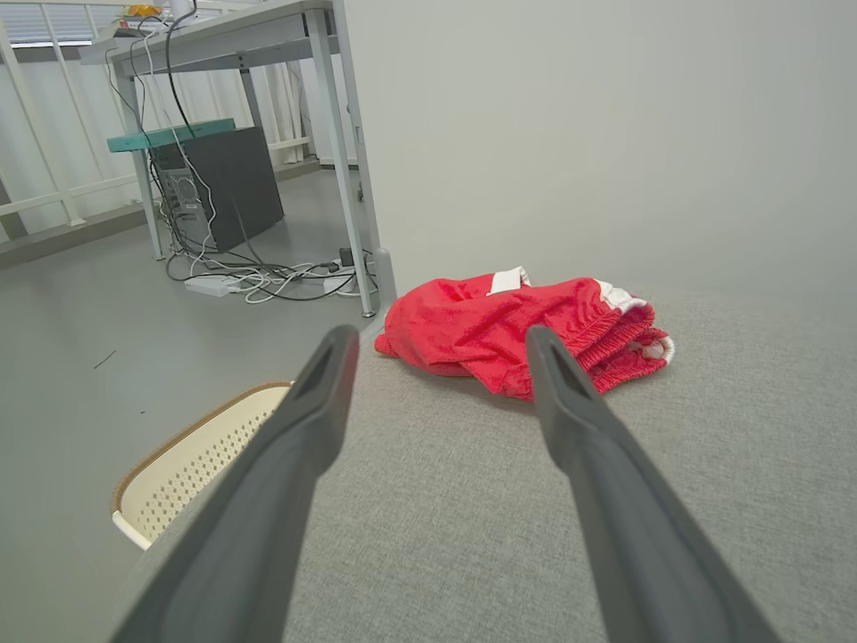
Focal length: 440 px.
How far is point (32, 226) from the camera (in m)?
2.191
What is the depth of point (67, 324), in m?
1.459
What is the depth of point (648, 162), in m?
0.677
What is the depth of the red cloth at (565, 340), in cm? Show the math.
Actual size ≈ 23.1 cm
Endpoints: (388, 314), (672, 356)
Size in the image = √((672 - 388)² + (356 - 314)²) = 287 px
Distance from the camera = focal length · actual size / size in the image = 440 · 23.1 / 287 = 35.4 cm
